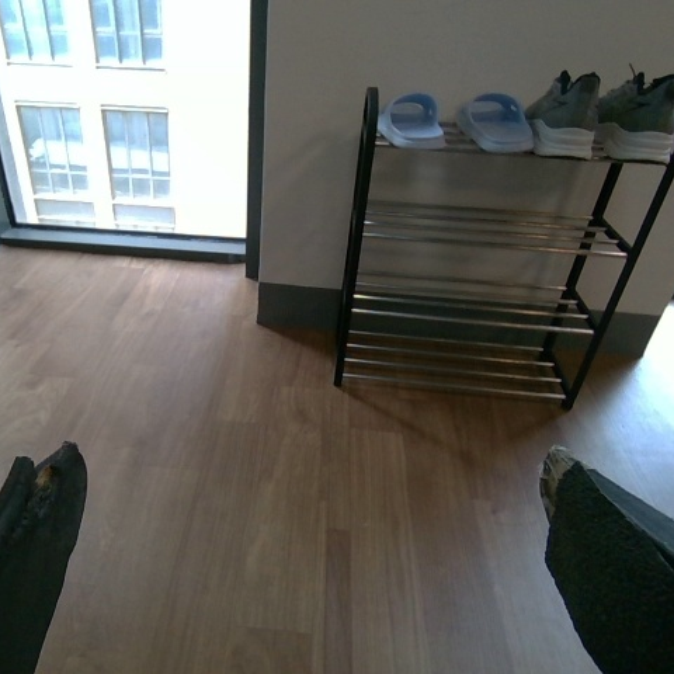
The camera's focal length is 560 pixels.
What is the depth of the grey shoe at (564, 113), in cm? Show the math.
True size ≈ 10.7 cm
Opposite edges: (525, 110), (597, 116)
Size in pixels = √((597 - 525)² + (116 - 110)²) = 72 px
Distance from the camera = focal length · true size / size in pixels = 560 · 10.7 / 72 = 83.2 cm
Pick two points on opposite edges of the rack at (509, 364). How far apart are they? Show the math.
True size ≈ 48.7 cm
Opposite edges: (350, 233), (637, 261)
Size in pixels = √((637 - 350)² + (261 - 233)²) = 288 px
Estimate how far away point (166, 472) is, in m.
0.910
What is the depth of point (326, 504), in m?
0.854
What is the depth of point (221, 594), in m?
0.732
